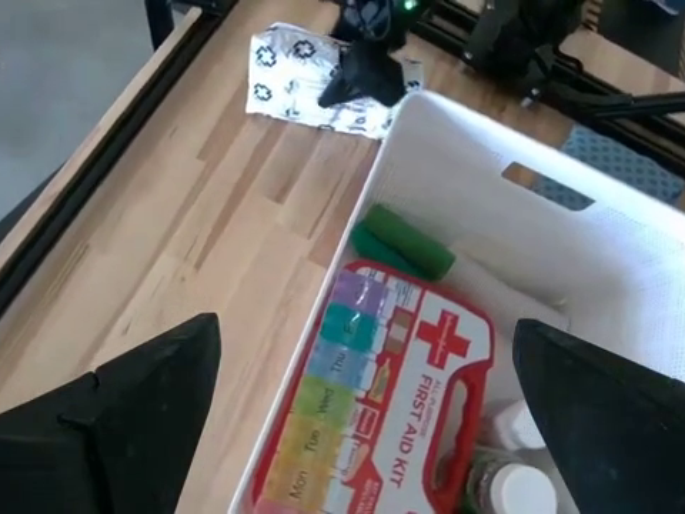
Operator: Taking depth into account, what's the distance between the red case at 423,386 and the rainbow pill organiser at 323,400?
(1) 9.9 cm
(2) 2.7 cm
(3) 5.1 cm
(4) 19.0 cm
Robot: 1
Operator: Ranking the rainbow pill organiser at 323,400 and point 112,44 by distance from the camera, which comes out farther?
(1) point 112,44
(2) the rainbow pill organiser at 323,400
Robot: 1
Operator: Along the viewing direction, how far away is the red case at 423,386?
(1) 19.8 cm
(2) 41.6 cm
Robot: 2
